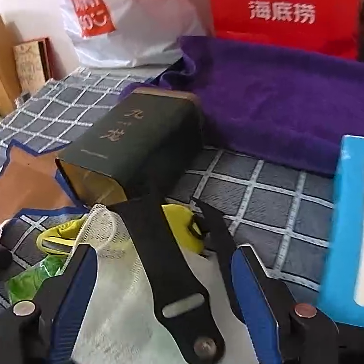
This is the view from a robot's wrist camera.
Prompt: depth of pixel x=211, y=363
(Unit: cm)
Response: 11 centimeters

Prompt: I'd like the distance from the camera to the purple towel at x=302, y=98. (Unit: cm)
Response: 34 centimeters

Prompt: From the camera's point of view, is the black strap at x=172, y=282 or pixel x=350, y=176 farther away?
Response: pixel x=350, y=176

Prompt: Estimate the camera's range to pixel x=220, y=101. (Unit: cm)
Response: 35 centimeters

